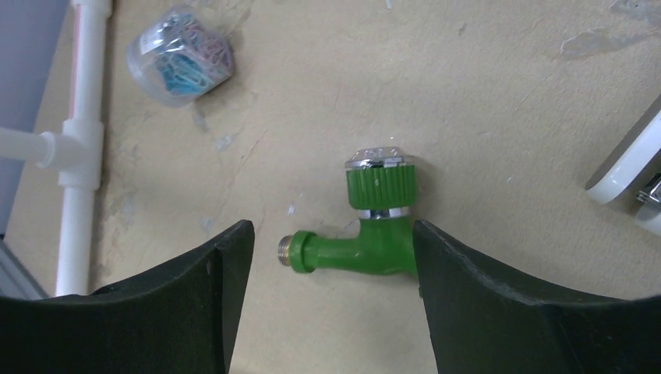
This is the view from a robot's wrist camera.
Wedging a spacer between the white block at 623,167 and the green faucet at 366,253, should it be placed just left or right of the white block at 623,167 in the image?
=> left
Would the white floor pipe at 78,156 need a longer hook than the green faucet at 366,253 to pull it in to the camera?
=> yes
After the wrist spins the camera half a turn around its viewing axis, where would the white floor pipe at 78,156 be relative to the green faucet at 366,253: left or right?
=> right
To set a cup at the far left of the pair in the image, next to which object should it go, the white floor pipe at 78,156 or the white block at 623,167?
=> the white floor pipe
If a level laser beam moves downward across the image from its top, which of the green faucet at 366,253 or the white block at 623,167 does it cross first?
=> the white block
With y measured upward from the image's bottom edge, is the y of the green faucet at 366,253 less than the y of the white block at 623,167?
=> yes
